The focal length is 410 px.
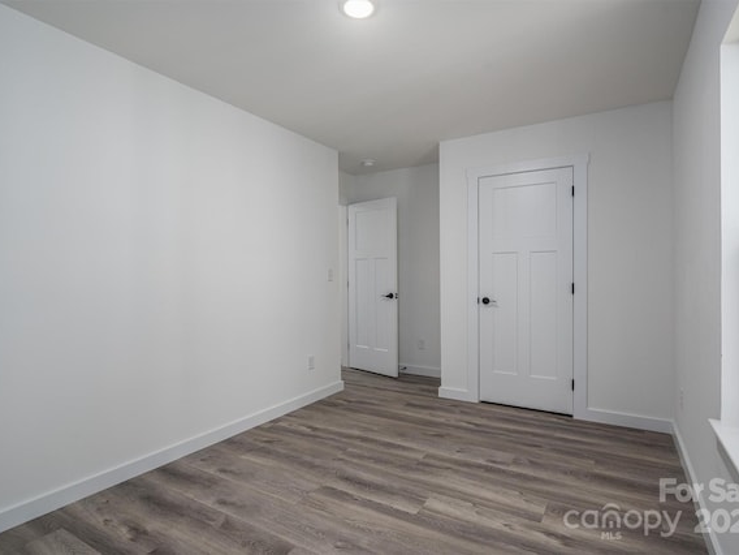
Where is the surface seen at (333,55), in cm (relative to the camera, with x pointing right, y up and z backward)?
(-21, 132, -246)

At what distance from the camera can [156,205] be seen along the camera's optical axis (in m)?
2.71

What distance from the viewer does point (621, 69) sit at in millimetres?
2598

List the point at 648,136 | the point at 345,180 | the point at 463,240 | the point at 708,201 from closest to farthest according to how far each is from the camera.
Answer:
the point at 708,201
the point at 648,136
the point at 463,240
the point at 345,180

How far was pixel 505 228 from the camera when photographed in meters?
3.76

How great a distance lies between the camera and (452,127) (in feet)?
12.0

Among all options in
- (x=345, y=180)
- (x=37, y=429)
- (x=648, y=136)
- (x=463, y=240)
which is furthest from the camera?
(x=345, y=180)

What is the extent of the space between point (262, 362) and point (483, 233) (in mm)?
2297

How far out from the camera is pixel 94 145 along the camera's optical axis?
238 centimetres

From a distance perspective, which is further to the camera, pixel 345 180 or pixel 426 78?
pixel 345 180

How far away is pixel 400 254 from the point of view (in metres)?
5.20

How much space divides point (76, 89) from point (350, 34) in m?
1.54

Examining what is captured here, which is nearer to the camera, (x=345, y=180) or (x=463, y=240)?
(x=463, y=240)

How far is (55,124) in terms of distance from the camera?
7.28 feet

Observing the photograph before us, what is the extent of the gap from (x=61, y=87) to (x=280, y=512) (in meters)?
2.52

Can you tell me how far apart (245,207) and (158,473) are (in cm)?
195

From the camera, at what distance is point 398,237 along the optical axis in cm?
520

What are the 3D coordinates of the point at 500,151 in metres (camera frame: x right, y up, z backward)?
(1.20, 1.15, -3.78)

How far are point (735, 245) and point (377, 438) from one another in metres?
2.41

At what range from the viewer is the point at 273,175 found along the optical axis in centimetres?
362

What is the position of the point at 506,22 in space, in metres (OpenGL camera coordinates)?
(0.71, 1.32, -2.13)

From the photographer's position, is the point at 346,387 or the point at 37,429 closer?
the point at 37,429

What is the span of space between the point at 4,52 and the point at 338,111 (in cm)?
200
